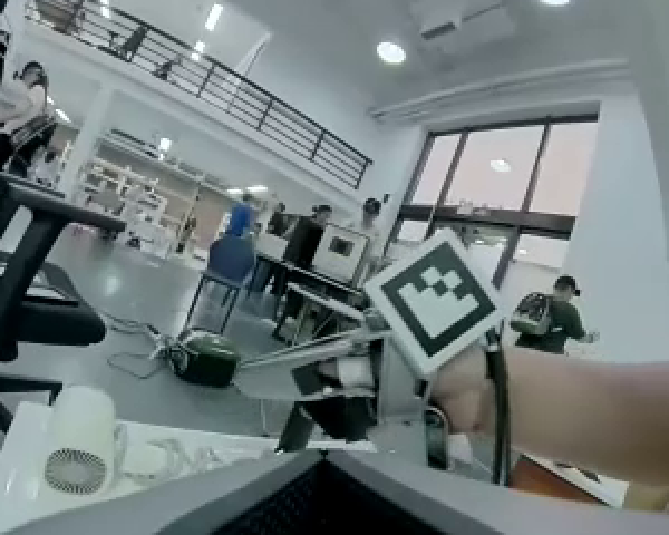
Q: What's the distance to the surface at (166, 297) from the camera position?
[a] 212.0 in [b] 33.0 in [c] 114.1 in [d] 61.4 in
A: c
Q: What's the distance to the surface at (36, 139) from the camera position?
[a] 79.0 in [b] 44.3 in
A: a
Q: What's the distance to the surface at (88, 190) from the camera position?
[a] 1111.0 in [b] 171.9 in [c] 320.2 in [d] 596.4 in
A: b
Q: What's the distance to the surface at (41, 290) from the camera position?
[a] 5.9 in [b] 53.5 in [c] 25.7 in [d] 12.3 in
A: c
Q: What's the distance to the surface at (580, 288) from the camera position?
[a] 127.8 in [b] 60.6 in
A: a
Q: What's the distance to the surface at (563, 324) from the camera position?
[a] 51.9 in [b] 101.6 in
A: b
